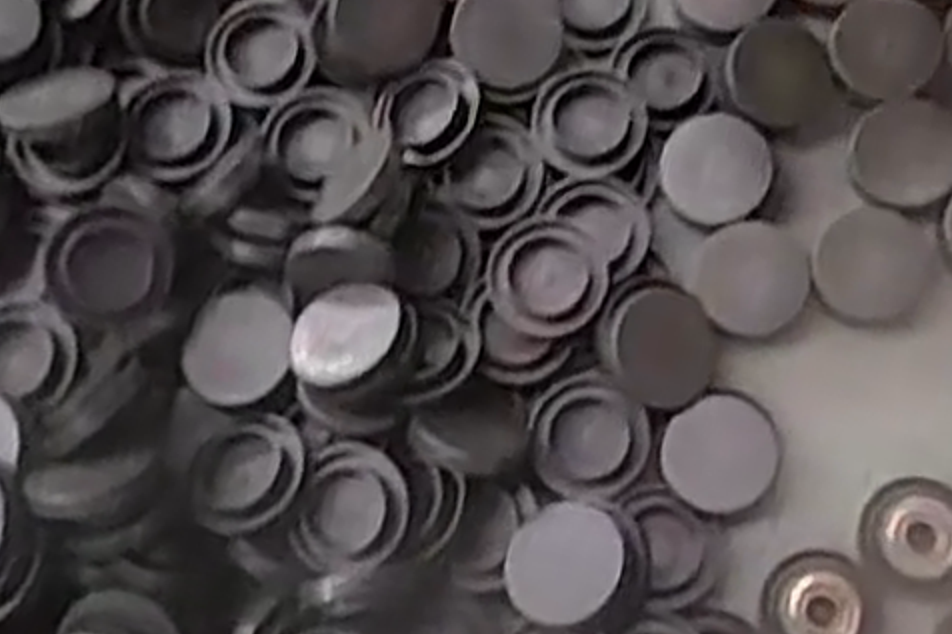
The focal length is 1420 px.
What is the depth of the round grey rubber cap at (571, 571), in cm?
37.3
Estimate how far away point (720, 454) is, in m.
0.394
